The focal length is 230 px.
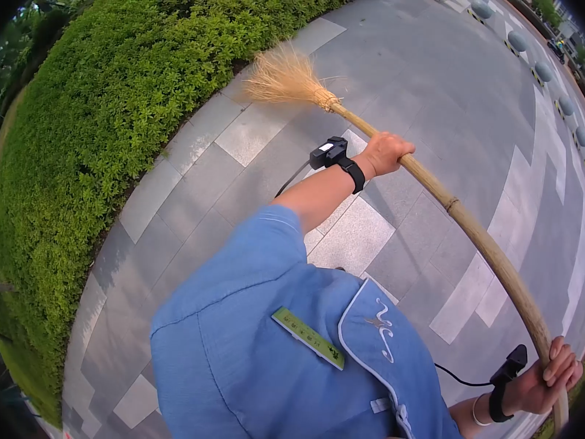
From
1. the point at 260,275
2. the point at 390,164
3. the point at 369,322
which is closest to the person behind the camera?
the point at 260,275

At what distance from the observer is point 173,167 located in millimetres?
1360

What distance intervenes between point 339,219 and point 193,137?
1.108 m

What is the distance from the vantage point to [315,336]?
0.530ft

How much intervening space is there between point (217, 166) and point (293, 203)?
3.887 feet

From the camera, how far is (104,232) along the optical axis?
1.403m

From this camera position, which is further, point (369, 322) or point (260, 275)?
point (369, 322)

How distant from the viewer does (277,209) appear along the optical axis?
0.935ft

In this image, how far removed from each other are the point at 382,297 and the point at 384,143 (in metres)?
0.257

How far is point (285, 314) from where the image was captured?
16.8 cm

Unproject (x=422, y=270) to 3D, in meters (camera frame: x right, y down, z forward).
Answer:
(0.828, 0.330, 1.241)

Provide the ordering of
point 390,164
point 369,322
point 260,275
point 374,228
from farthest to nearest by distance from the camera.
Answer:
point 374,228 → point 390,164 → point 369,322 → point 260,275

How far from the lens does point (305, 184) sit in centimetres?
32.3

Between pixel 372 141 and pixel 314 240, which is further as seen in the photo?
pixel 314 240

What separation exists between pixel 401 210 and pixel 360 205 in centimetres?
27.2

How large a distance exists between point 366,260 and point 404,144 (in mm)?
1008

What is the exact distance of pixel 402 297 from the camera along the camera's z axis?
3.969 feet

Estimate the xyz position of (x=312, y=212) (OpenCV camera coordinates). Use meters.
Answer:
(0.027, -0.009, 0.311)

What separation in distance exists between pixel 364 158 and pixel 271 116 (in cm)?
115.8

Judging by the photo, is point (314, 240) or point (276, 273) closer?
point (276, 273)

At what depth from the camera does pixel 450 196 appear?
255 millimetres

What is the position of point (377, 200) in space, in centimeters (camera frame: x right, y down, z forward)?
(50.0, -11.4, 126.6)

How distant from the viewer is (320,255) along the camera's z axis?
1.248 meters
